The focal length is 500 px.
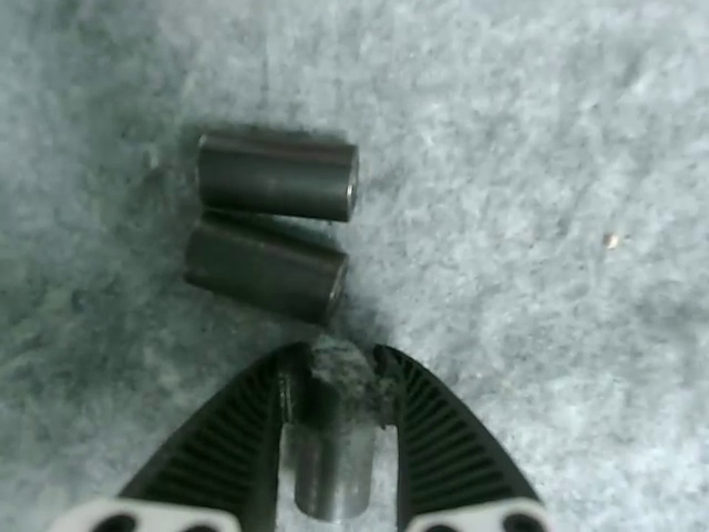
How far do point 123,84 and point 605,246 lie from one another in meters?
0.12

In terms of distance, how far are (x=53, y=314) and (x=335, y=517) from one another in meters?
0.08

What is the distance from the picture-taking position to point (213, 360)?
118mm

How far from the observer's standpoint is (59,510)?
11.8 centimetres

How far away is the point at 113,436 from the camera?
11.8cm

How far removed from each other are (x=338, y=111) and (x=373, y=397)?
66mm

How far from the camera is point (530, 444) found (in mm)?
117

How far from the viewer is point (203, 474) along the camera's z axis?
0.08 meters

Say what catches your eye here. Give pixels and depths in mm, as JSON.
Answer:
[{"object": "dark sleeve", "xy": [328, 454], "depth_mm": 103}]

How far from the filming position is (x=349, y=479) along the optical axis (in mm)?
104

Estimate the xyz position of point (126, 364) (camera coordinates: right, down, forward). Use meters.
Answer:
(-0.056, 0.023, 0.118)

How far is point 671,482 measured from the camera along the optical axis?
0.383 feet

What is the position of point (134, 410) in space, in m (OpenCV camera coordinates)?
(-0.054, 0.034, 0.118)

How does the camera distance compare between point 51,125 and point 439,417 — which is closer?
point 439,417

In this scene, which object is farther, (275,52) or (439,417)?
(275,52)

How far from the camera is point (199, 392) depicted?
118mm

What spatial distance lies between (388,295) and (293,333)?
0.080 ft
